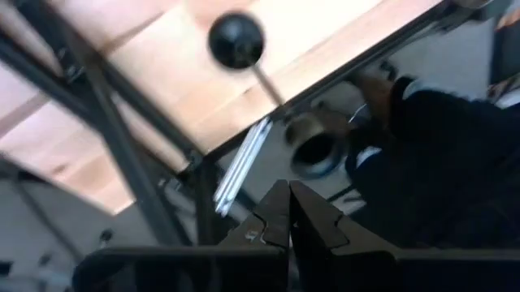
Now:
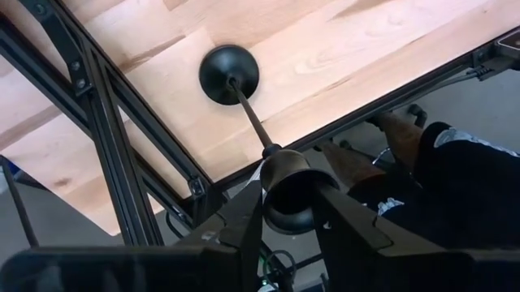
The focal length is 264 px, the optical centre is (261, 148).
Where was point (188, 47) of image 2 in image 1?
[169, 23]
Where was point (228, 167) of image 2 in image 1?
[219, 137]
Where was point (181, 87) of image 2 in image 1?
[166, 63]
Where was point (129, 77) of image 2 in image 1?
[115, 57]
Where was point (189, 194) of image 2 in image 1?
[184, 167]
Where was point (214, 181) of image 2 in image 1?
[206, 152]
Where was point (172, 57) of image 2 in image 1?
[154, 35]
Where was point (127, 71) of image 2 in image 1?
[113, 51]
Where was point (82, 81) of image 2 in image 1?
[72, 67]
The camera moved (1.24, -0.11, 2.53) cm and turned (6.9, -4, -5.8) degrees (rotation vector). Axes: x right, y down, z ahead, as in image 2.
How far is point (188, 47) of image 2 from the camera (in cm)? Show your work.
Same point in image 1: (169, 23)
Lens distortion: small
Without the rotation = (169, 23) rotated by (-6.9, 4, 5.8) degrees = (204, 55)
Parallax in x = 204 - 188 = 16 px
Pixels from centre = 204 - 261 = -57 px
Depth = (focal length * move right - pixels from centre * move ahead) / parallax = (264 * 1.24 - (-57) * 2.53) / 16 = (327.36 - (-144.21)) / 16 = 471.57 / 16 = 29.5 cm
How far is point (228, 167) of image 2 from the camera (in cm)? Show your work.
Same point in image 1: (219, 137)
Lens distortion: small
Without the rotation = (219, 137) rotated by (-6.9, 4, 5.8) degrees = (237, 166)
Parallax in x = 237 - 228 = 9 px, too small to triangulate
Estimated depth ~ 40.5 cm
